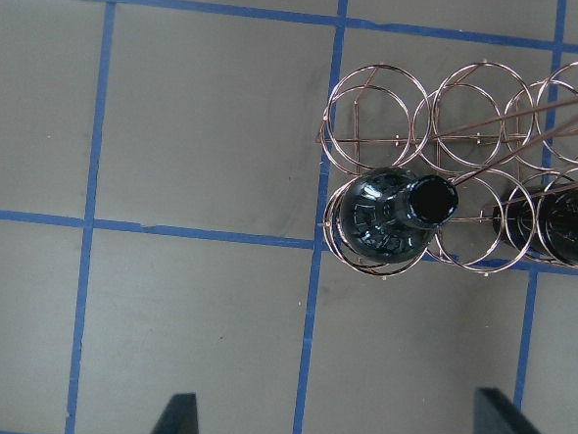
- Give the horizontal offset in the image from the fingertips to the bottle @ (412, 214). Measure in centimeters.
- right by 5 centimeters
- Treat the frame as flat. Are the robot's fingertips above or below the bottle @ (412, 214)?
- below
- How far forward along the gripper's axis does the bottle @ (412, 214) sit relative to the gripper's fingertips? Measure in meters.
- 0.08 meters
